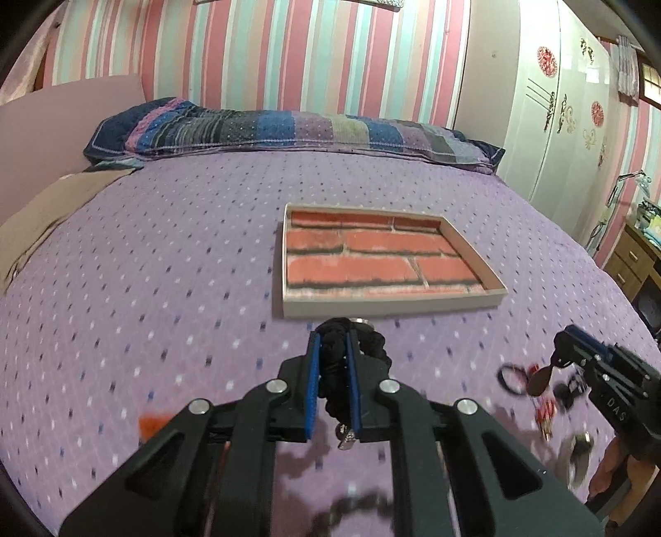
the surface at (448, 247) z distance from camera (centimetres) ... 46.3
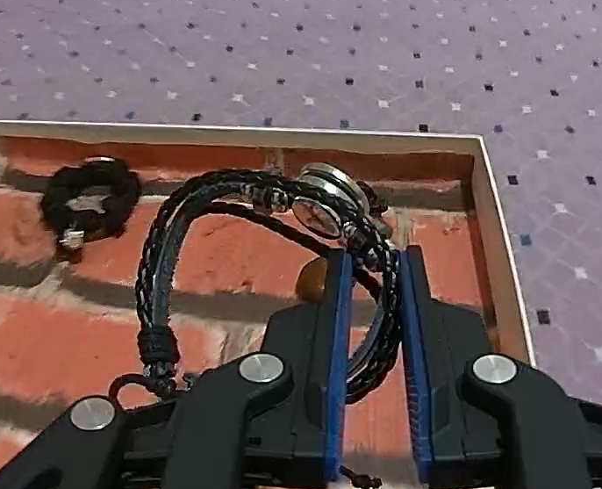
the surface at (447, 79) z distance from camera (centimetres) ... 39.0
